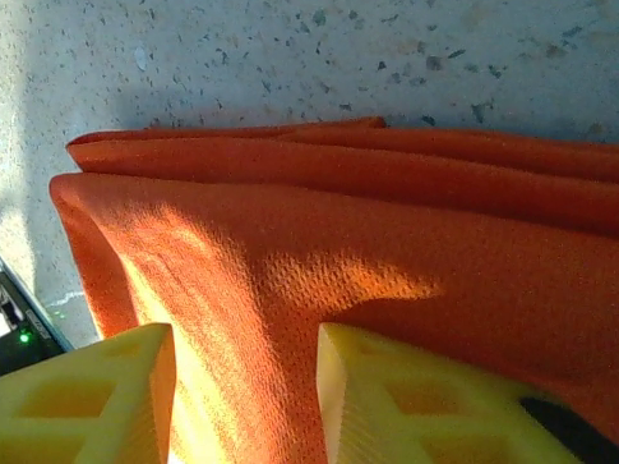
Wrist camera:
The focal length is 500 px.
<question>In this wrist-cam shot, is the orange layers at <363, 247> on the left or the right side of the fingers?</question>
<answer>Looks like right.</answer>
